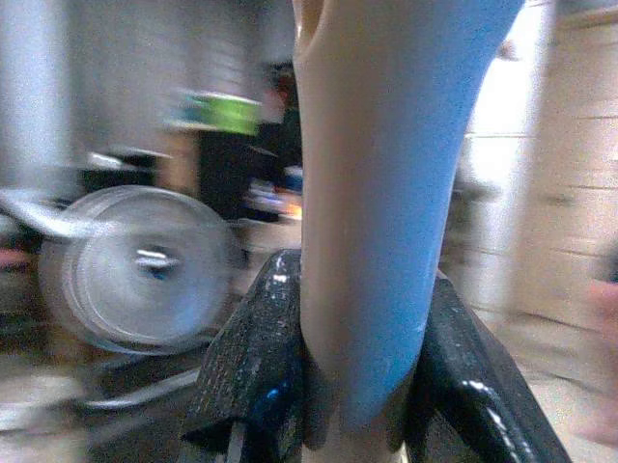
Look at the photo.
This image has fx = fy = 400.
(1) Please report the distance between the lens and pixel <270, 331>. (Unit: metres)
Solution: 0.061
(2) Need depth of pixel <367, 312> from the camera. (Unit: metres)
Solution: 0.056
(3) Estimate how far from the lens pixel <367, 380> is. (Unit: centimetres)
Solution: 6.0
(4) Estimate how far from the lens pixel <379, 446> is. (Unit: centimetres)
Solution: 6.7
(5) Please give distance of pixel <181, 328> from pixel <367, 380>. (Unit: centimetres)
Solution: 95.1
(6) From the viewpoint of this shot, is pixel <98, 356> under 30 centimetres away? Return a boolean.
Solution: False
